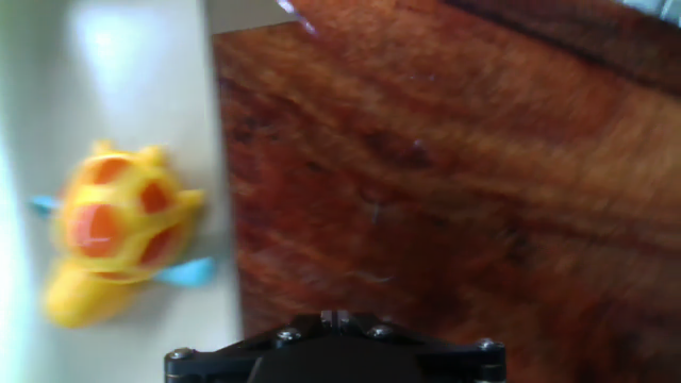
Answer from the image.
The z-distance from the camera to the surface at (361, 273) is 536 mm.
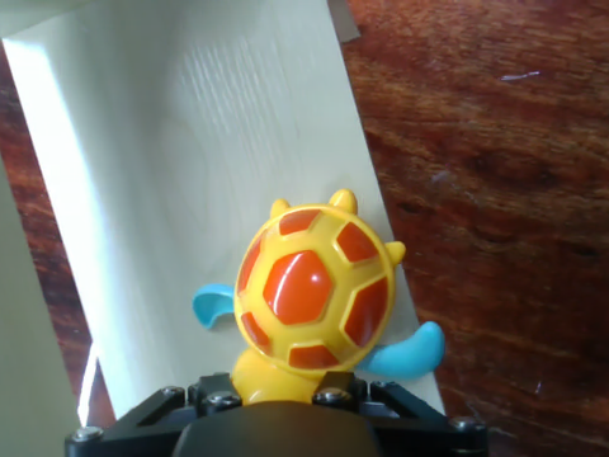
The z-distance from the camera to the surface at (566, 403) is 508 mm.
